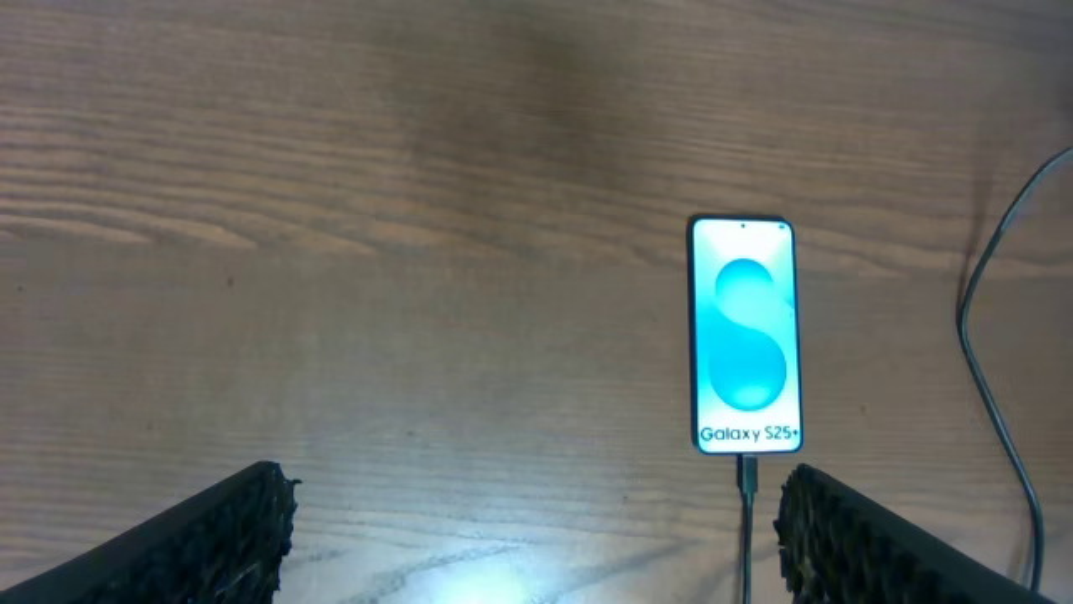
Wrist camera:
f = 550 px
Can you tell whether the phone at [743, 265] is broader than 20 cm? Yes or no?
No
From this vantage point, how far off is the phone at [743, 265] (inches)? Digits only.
14.5
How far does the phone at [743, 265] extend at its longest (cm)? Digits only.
15.7
